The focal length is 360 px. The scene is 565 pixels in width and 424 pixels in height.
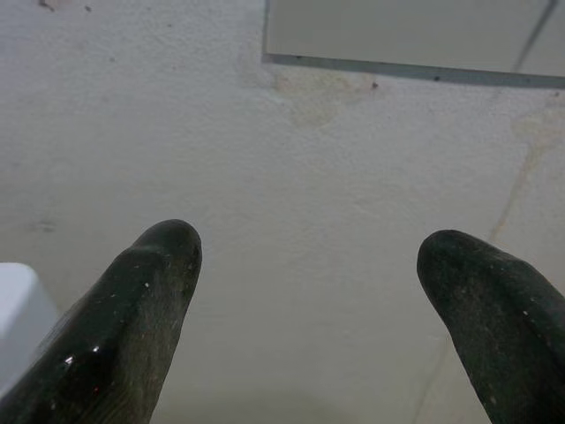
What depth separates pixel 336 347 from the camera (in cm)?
47.7

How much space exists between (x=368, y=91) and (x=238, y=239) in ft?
0.614

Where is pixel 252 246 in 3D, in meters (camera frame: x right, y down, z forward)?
(-0.037, 0.040, 0.372)

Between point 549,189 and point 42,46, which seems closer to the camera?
point 42,46

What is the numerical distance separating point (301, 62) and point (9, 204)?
0.288m

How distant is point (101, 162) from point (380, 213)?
0.877 ft

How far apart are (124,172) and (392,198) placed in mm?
255

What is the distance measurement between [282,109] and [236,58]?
54 mm

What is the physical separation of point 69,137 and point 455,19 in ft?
1.052

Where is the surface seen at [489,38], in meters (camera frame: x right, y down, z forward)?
(0.159, -0.135, 0.284)

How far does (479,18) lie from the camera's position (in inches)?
10.80

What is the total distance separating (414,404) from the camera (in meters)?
0.576

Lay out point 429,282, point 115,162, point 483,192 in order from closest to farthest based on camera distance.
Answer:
point 429,282 < point 115,162 < point 483,192

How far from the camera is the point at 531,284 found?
0.224 ft

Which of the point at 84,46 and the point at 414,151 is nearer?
the point at 84,46

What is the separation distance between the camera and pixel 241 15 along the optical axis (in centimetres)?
25.8

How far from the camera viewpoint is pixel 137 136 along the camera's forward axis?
0.980 feet

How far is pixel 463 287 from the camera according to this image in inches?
3.19

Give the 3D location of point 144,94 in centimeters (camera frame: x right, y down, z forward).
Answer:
(-11.4, -9.0, 28.1)

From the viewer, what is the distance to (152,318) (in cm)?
6.9

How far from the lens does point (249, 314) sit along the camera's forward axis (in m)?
0.425

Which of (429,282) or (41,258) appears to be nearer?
(429,282)

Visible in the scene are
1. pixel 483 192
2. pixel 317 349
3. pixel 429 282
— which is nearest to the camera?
pixel 429 282
